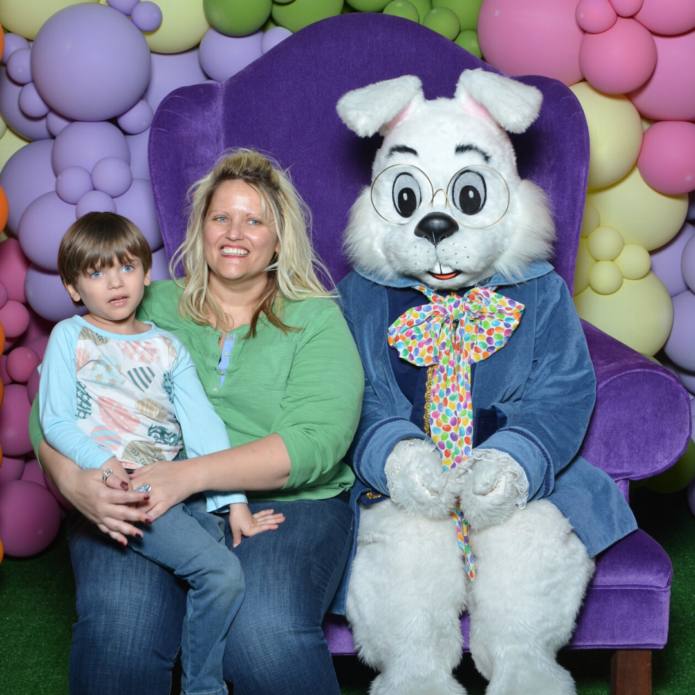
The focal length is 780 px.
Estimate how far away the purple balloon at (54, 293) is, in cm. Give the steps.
Opposite edges: (30, 264), (72, 316)
Physical span ≈ 20.1 cm
Span in pixels = sqrt((72 - 30)^2 + (316 - 264)^2) = 67 px
Depth = focal length * physical span / span in pixels = 780 * 20.1 / 67 = 234.0 cm
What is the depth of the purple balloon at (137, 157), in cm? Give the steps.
Opposite edges: (148, 128), (148, 180)
Physical span ≈ 15.8 cm
Span in pixels = 180 - 128 = 52 px
Depth = focal length * physical span / span in pixels = 780 * 15.8 / 52 = 237.0 cm
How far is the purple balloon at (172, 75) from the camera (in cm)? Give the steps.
Opposite edges: (143, 96), (199, 63)
Physical span ≈ 20.6 cm
Span in pixels = sqrt((199 - 143)^2 + (96 - 63)^2) = 65 px
Depth = focal length * physical span / span in pixels = 780 * 20.6 / 65 = 247.2 cm
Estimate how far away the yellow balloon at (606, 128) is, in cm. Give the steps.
Opposite edges: (584, 80), (603, 187)
Physical span ≈ 30.5 cm
Span in pixels = sqrt((603 - 584)^2 + (187 - 80)^2) = 109 px
Depth = focal length * physical span / span in pixels = 780 * 30.5 / 109 = 218.3 cm
